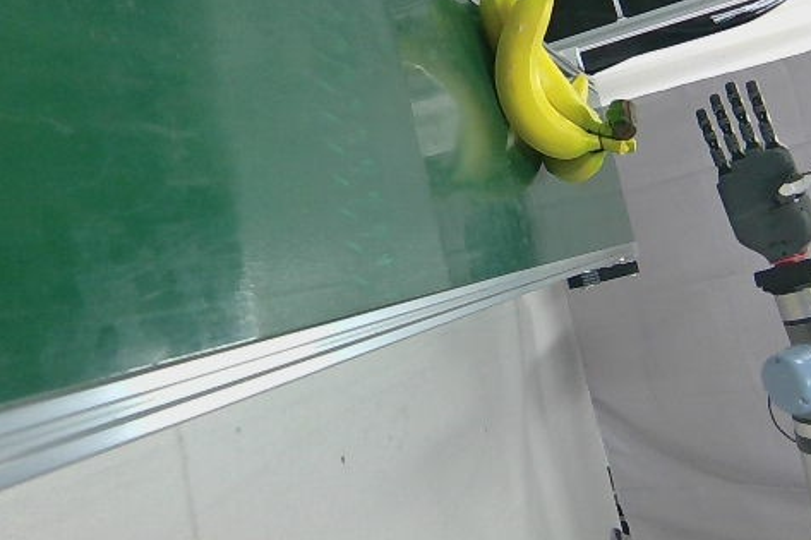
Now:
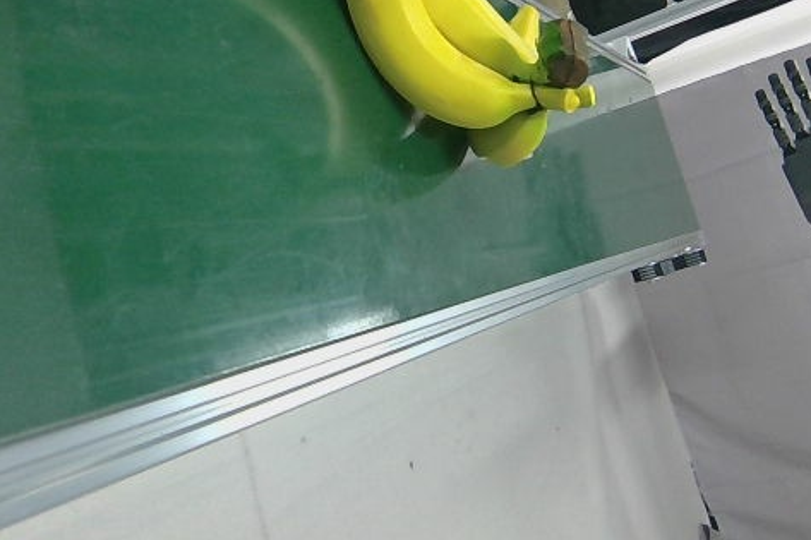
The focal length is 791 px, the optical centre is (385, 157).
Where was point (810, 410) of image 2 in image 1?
[725, 421]
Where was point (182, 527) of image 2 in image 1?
[109, 514]
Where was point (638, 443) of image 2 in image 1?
[561, 446]
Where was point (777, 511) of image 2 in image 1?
[688, 517]
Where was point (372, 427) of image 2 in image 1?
[307, 420]
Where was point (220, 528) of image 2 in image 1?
[148, 517]
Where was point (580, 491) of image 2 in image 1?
[504, 491]
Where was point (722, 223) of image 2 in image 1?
[655, 236]
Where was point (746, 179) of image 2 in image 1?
[681, 194]
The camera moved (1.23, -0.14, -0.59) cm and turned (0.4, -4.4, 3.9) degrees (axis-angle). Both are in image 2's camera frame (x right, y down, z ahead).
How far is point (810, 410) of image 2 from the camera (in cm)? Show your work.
Same point in image 1: (725, 421)
Lens distortion: small
Without the rotation = (725, 421) rotated by (-0.4, 4.4, -3.9) degrees = (819, 411)
Disparity in x = 819 - 810 = 9 px, too small to triangulate
Estimated depth ≈ 136.5 cm
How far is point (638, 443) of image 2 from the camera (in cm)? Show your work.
Same point in image 1: (561, 446)
Lens distortion: small
Without the rotation = (561, 446) rotated by (-0.4, 4.4, -3.9) degrees = (647, 443)
Disparity in x = 647 - 638 = 9 px, too small to triangulate
Estimated depth ≈ 128.9 cm
